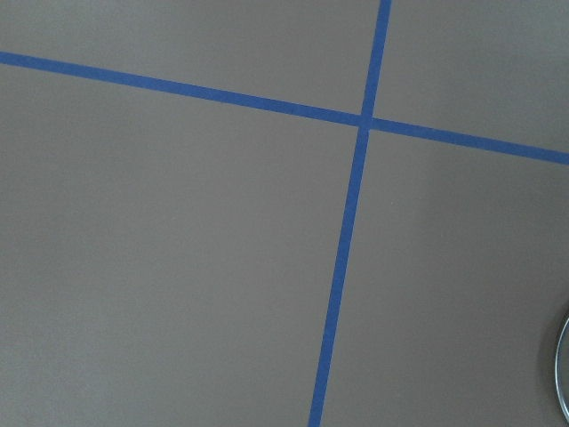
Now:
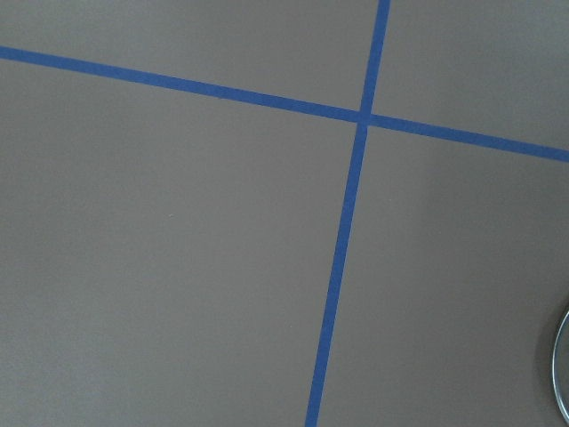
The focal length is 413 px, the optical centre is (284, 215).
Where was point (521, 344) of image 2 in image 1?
[523, 347]
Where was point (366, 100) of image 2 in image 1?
[367, 103]
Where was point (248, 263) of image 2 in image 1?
[250, 266]
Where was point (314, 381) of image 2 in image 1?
[316, 383]
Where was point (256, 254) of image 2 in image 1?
[258, 258]
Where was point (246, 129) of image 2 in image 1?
[248, 133]
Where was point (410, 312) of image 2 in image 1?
[412, 315]
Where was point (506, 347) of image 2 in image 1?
[508, 349]
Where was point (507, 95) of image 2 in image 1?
[507, 98]
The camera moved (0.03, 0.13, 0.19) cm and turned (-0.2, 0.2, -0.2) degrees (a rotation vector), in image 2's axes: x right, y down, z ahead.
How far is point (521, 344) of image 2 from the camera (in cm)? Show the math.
In image 1: (523, 347)
Lens distortion: small
Corrected for the turn = (523, 347) rotated by (0.2, -0.2, 0.2) degrees = (520, 346)
Disparity in y = 346 - 344 = 2 px, too small to triangulate
Estimated depth ≈ 35.4 cm
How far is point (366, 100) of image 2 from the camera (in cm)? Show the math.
In image 1: (367, 103)
Lens distortion: small
Corrected for the turn = (367, 103) rotated by (0.2, -0.2, 0.2) degrees = (366, 102)
Disparity in y = 102 - 100 = 2 px, too small to triangulate
Estimated depth ≈ 35.1 cm
